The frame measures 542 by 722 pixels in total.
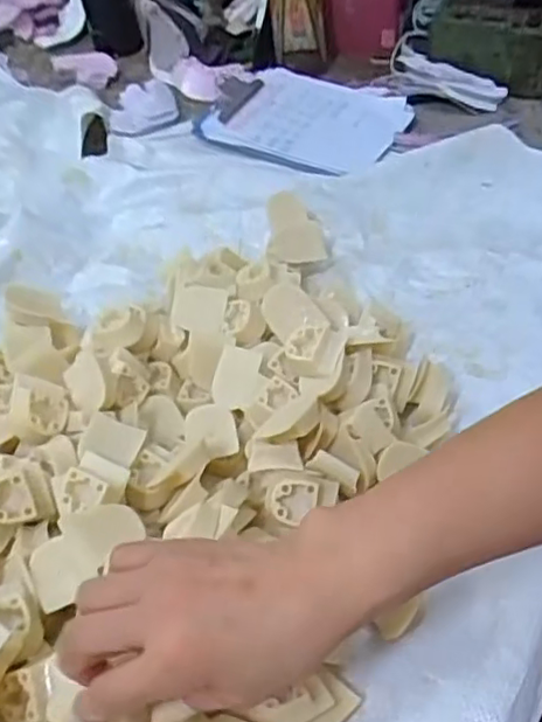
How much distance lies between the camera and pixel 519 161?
0.733 metres

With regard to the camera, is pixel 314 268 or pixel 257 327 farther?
pixel 314 268

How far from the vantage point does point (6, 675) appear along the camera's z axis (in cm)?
36.6

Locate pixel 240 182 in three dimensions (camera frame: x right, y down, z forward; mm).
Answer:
(-26, -172, 770)

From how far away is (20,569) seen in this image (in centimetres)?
41.9

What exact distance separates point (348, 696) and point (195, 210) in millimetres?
518

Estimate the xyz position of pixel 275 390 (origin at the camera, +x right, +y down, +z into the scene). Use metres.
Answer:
(0.005, 0.025, 0.490)

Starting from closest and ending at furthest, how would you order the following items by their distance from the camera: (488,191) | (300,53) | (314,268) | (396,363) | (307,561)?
(307,561)
(396,363)
(314,268)
(488,191)
(300,53)

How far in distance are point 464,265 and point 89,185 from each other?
0.391m

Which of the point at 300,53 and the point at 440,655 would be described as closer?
the point at 440,655

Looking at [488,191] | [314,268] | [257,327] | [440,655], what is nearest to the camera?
[440,655]

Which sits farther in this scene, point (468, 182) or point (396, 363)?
point (468, 182)

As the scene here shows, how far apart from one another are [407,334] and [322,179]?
25.4 centimetres

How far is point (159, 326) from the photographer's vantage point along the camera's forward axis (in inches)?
23.01

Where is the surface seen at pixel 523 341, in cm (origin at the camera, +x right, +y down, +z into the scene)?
(21.5, -1.4, 56.8)

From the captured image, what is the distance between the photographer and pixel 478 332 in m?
0.586

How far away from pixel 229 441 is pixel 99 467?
9.6 centimetres

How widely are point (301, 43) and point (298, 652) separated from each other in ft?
2.796

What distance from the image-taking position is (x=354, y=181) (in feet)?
2.452

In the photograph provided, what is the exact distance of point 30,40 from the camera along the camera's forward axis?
117.1 cm

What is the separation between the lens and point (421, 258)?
0.670 meters

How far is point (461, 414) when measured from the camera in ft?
1.691

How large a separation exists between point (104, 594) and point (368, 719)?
17.3 cm
